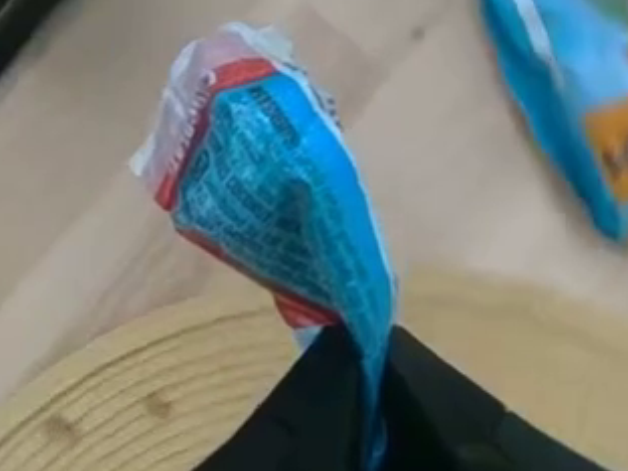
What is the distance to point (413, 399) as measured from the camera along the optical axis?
77 millimetres

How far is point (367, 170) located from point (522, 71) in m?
0.053

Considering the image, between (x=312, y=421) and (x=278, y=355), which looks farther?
(x=278, y=355)

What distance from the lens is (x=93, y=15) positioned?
0.674 feet

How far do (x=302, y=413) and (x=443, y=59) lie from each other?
15.5 centimetres

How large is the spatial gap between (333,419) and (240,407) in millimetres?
139

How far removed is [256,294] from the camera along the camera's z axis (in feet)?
0.666

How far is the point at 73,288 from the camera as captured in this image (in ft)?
0.674

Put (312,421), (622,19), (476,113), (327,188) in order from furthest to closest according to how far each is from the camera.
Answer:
(476,113)
(622,19)
(327,188)
(312,421)

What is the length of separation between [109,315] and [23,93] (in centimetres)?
7.6

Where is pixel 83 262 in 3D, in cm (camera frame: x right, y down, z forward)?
(-7.3, 0.9, 20.6)

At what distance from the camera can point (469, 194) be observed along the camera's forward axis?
201mm

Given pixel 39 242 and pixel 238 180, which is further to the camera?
pixel 39 242

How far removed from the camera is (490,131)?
201mm

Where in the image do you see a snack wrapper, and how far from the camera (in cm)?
(278,194), 9.7 cm

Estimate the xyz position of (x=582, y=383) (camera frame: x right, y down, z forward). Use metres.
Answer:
(0.083, 0.046, 0.200)

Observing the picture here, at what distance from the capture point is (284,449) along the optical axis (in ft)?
0.208

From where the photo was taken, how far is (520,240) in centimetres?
20.1
